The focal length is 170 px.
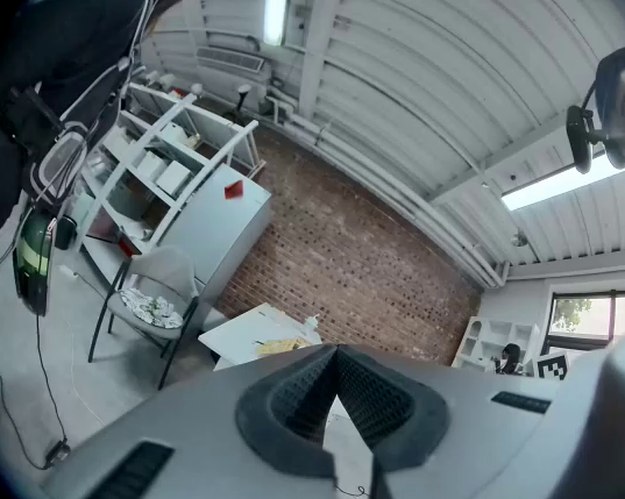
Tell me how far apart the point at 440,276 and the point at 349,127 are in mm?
2398

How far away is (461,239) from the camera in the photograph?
176.5cm

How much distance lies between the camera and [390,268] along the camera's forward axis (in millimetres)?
2049

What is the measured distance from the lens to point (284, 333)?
1081 mm

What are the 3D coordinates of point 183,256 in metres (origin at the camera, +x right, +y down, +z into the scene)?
(-0.944, 0.042, 1.159)

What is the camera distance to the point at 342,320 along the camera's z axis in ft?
6.129

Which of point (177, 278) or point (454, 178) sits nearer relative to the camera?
point (177, 278)

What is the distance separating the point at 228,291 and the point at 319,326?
1047 mm

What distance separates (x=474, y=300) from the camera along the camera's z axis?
2156mm

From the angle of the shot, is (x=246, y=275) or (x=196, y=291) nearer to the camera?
(x=196, y=291)

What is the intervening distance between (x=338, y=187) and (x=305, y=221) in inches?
24.66

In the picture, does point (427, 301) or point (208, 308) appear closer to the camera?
point (208, 308)

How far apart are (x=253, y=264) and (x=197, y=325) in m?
0.820

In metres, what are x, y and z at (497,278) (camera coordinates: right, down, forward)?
(2.720, 0.409, 1.757)

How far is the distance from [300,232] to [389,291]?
129.1 cm

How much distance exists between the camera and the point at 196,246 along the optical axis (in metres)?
1.235

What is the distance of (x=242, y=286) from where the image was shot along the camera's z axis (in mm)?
1811

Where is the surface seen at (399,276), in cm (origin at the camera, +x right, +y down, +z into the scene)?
(110.6, 33.8, 204.5)

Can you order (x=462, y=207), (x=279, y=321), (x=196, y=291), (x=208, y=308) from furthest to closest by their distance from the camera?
1. (x=462, y=207)
2. (x=208, y=308)
3. (x=279, y=321)
4. (x=196, y=291)

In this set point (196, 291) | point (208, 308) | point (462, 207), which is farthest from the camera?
point (462, 207)

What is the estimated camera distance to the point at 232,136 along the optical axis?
150.6 cm

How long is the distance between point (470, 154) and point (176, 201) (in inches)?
106.61

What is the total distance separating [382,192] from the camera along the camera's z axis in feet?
6.659
